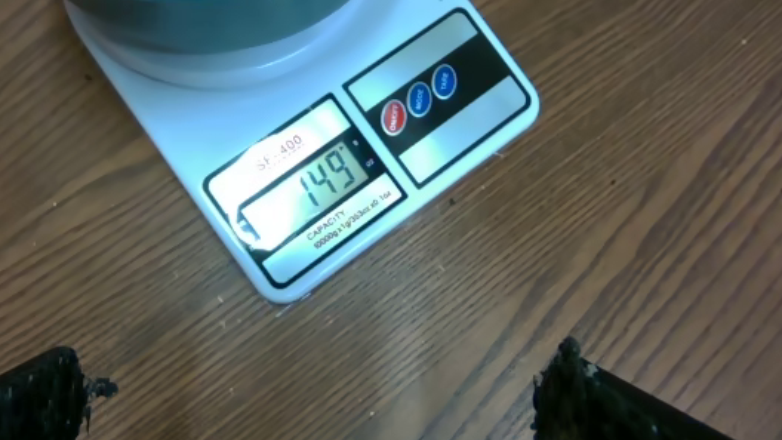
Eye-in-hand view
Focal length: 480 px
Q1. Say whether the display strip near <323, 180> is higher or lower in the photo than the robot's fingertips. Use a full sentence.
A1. In the photo, the display strip near <323, 180> appears higher than the robot's fingertips.

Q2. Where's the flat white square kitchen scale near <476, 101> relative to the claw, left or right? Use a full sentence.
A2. Relative to the gripper, the flat white square kitchen scale near <476, 101> is on the right.

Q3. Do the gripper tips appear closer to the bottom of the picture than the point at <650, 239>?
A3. Yes.

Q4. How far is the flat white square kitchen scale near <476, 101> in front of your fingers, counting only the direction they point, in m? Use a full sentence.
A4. To be level with the flat white square kitchen scale near <476, 101>, the gripper must still advance 0.141 metres.

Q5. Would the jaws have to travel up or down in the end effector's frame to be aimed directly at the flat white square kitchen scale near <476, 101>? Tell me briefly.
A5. Move up.

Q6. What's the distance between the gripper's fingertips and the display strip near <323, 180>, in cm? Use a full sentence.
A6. From the end effector fingertips to the display strip near <323, 180> it is 11.7 centimetres.

